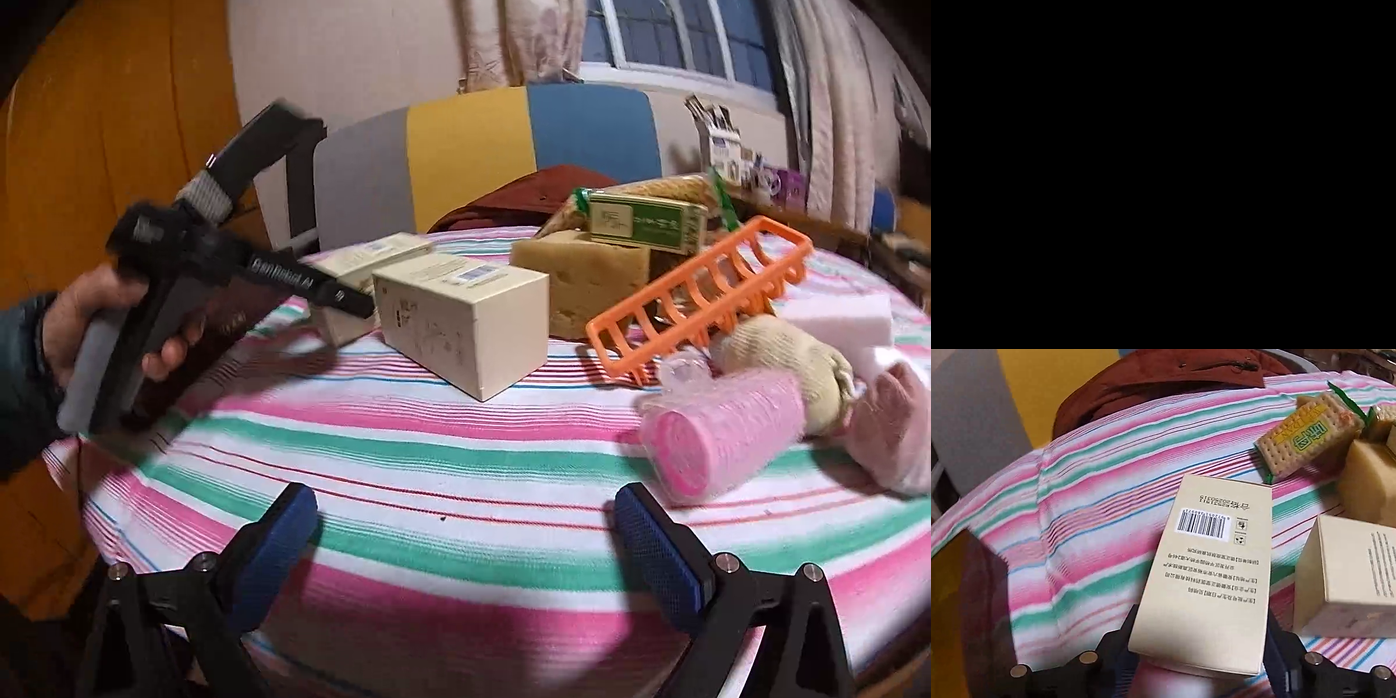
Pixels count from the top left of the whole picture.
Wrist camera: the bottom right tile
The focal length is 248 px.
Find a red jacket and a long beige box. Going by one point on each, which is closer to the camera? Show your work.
Red jacket: pixel (1165, 372), depth ≈ 31.4 cm
Long beige box: pixel (1209, 569), depth ≈ 9.7 cm
Depths: 9.7 < 31.4
Closer: long beige box
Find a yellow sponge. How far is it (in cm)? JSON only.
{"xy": [1383, 488], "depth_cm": 12.7}
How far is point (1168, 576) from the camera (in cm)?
9.5
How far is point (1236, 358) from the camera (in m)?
0.316
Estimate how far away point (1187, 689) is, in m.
0.119
